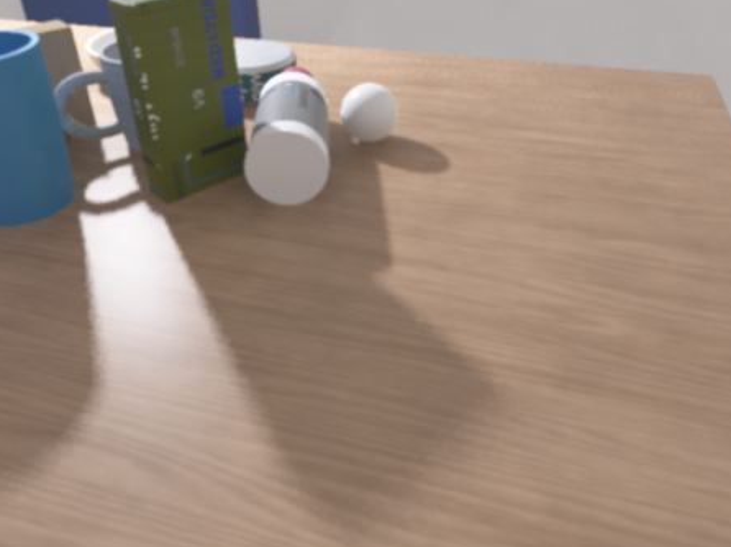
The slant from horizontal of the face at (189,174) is 90°.
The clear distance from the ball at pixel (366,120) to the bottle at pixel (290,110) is 10 mm.
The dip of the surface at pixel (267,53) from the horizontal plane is 0°.
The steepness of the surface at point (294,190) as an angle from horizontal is 90°.
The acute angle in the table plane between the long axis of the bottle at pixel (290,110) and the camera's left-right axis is 87°.
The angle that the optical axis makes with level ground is 38°.
